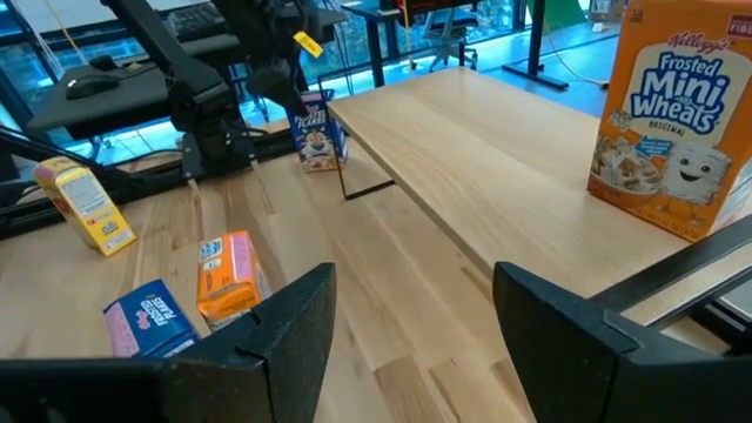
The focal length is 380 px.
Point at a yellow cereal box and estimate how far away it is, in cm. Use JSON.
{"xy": [72, 187], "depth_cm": 46.0}
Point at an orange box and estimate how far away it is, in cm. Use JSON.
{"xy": [672, 163], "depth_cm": 20.3}
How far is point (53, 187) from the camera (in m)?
0.458
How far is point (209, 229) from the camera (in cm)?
54.2
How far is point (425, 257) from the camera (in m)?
0.444
